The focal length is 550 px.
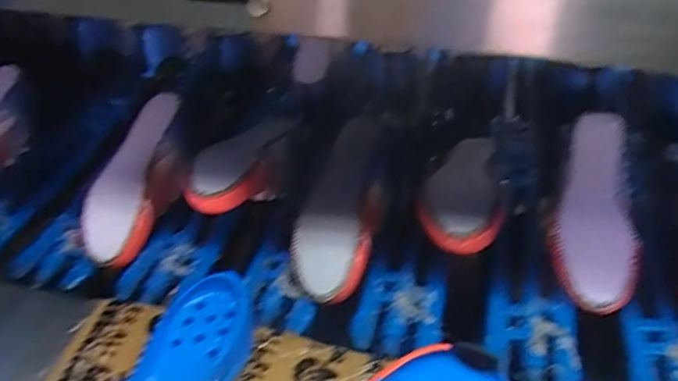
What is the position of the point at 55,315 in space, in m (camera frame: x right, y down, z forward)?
(-0.307, 0.135, 0.597)

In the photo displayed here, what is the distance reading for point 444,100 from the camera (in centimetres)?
89.2

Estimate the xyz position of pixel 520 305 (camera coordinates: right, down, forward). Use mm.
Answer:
(200, 127, 606)

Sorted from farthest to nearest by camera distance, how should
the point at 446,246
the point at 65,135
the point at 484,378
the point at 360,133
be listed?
the point at 65,135, the point at 360,133, the point at 446,246, the point at 484,378

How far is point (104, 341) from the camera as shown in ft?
1.807

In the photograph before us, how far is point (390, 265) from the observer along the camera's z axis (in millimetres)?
674

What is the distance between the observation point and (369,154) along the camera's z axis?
68.2 cm

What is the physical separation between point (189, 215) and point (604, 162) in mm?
517

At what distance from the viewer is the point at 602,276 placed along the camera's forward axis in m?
0.596

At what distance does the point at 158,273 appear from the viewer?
649 millimetres

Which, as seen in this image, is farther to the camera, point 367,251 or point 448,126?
point 448,126

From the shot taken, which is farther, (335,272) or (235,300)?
(335,272)

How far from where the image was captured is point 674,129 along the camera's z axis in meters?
0.765

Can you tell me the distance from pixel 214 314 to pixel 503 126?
1.753 ft

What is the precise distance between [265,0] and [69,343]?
404 millimetres

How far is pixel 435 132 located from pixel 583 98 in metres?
0.225

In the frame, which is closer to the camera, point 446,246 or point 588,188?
point 446,246

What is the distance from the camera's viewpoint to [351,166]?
0.660 metres

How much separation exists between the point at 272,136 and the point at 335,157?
10.3 cm

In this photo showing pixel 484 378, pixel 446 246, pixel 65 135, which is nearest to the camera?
pixel 484 378

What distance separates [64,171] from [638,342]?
2.493 ft

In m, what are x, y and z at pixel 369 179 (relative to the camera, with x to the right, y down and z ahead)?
(0.037, -0.013, 0.670)

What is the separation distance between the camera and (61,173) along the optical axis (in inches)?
31.04
